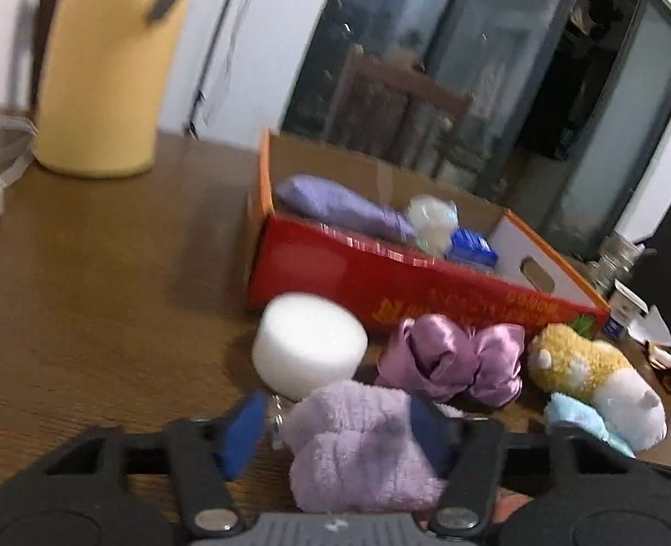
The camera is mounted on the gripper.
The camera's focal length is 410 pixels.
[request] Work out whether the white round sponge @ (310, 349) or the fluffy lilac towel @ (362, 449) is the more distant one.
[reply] white round sponge
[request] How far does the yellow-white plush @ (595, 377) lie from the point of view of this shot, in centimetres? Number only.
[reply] 26.8
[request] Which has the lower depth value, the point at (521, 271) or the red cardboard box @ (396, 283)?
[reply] red cardboard box @ (396, 283)
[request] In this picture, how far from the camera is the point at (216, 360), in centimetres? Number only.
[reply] 22.1
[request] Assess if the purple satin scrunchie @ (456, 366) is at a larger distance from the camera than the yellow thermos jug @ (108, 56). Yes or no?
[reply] No
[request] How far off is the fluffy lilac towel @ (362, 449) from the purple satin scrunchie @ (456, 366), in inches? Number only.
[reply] 3.4
